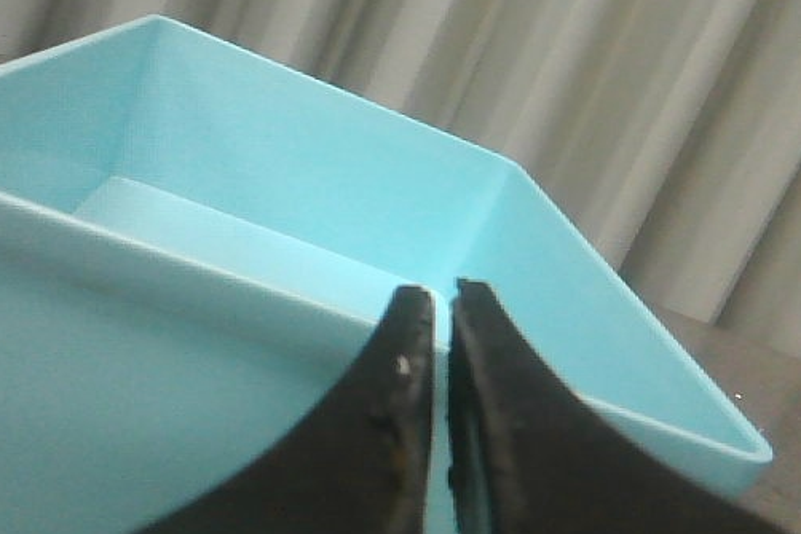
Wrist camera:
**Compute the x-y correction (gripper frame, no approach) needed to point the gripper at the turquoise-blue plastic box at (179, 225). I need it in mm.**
141 to the left, 119 down

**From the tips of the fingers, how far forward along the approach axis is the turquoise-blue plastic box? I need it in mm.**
302

